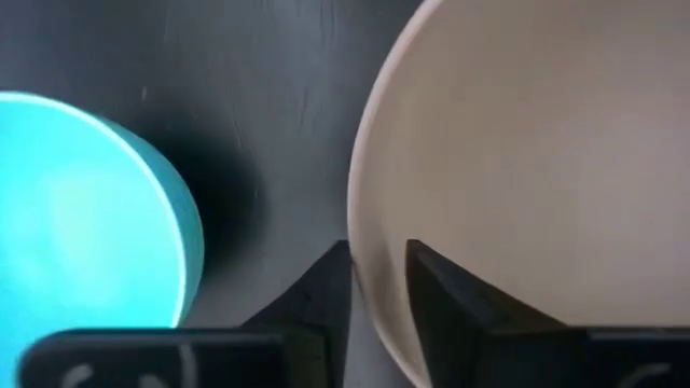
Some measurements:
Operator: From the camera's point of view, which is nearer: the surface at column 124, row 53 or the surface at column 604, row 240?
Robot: The surface at column 604, row 240
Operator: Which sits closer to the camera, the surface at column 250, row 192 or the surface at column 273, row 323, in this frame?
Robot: The surface at column 273, row 323
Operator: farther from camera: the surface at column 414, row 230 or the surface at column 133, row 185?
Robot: The surface at column 133, row 185
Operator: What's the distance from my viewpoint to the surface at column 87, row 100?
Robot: Roughly 0.221 m
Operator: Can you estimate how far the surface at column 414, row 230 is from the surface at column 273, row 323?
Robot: Roughly 0.081 m
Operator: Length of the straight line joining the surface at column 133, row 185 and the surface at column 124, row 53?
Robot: Roughly 0.085 m
